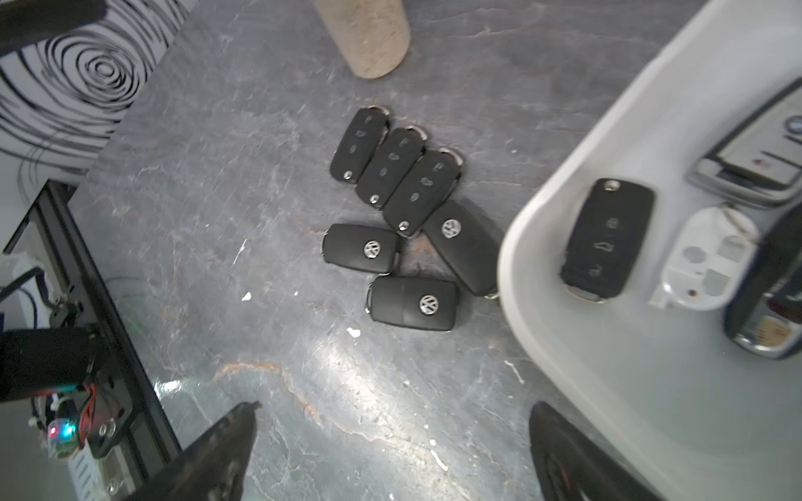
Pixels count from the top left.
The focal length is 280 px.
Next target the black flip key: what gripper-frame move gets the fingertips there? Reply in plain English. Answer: To get to the black flip key: 12.1 centimeters right, 2.2 centimeters up and 8.3 centimeters forward.
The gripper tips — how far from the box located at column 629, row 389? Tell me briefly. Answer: Around 14.7 centimeters to the box.
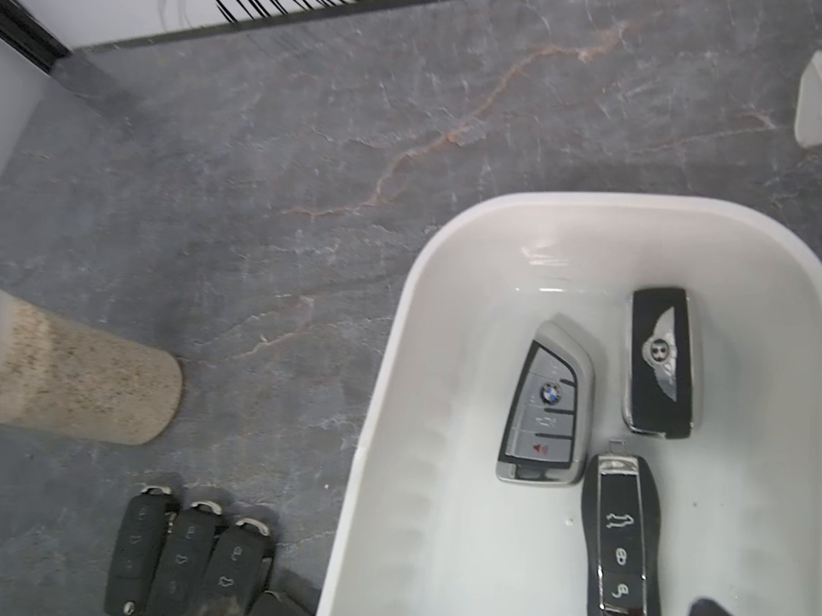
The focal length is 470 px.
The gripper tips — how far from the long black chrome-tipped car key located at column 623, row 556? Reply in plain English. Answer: Around 12.2 centimeters to the long black chrome-tipped car key located at column 623, row 556.
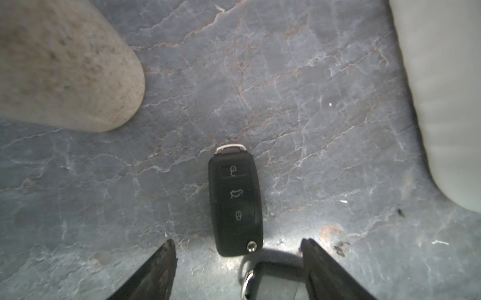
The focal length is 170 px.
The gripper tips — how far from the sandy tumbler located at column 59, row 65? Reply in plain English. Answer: Around 10.8 centimeters to the sandy tumbler located at column 59, row 65.
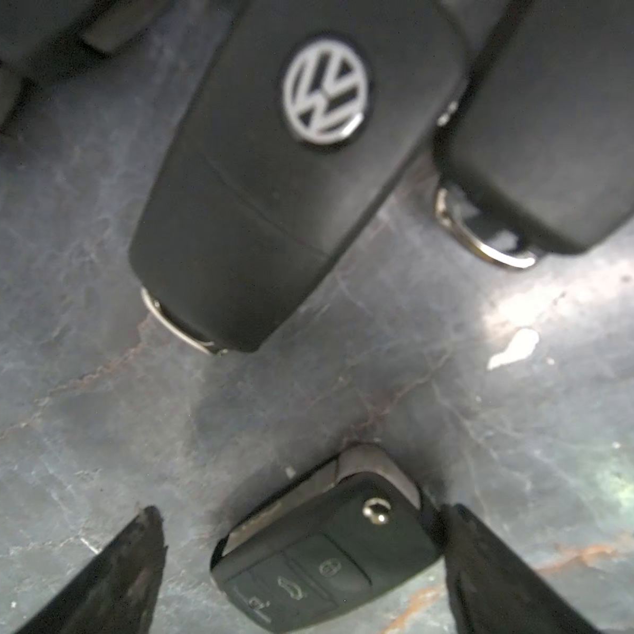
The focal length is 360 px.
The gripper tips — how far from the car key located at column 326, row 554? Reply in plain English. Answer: Around 1.1 centimeters to the car key located at column 326, row 554.
